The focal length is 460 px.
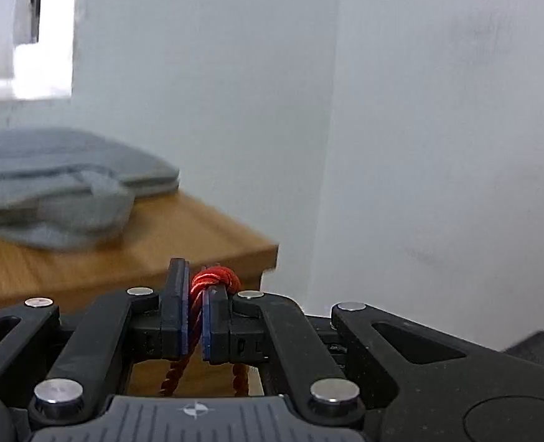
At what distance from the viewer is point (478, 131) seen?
2.516 ft

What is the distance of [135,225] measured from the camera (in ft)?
1.395

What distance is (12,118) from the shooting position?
2.040 ft

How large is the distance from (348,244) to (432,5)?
54.1 centimetres

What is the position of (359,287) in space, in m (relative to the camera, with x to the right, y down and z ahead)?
(0.202, 0.154, 1.056)

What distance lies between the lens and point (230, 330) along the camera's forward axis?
0.100m

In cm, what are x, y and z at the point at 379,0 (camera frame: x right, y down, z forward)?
(23.4, -43.6, 86.4)

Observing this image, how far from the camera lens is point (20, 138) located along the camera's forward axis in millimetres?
513

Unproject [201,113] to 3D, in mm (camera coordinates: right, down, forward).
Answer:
(-126, -196, 834)

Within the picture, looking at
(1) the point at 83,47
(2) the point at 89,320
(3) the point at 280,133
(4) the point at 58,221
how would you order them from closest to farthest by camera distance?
(2) the point at 89,320 < (4) the point at 58,221 < (1) the point at 83,47 < (3) the point at 280,133

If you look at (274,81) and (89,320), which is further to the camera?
(274,81)

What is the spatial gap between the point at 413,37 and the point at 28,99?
70.2 centimetres

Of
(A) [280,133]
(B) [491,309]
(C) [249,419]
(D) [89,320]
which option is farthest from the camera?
(A) [280,133]

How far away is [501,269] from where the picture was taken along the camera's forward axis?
773 millimetres

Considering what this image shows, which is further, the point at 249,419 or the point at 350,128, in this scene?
the point at 350,128

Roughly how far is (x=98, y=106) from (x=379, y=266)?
659mm

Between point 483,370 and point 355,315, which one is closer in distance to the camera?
point 483,370

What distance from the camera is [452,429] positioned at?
0.204 ft

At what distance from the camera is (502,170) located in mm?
747

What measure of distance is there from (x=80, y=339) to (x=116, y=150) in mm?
510

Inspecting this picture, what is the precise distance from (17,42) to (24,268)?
1.155 metres

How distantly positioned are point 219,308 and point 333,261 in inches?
39.84

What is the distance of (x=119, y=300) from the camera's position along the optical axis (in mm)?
95
